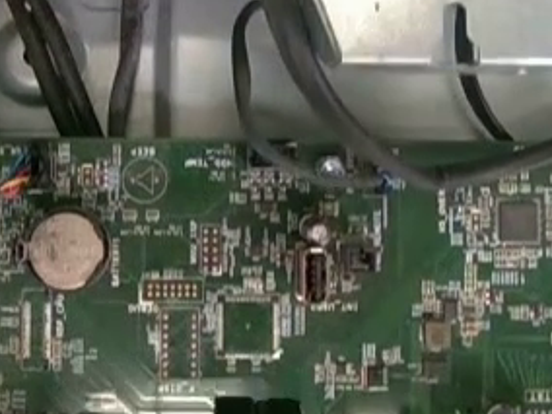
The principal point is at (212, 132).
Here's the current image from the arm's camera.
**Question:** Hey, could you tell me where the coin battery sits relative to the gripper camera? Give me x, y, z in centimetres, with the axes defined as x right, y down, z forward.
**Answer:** [-3.9, 3.0, 20.3]

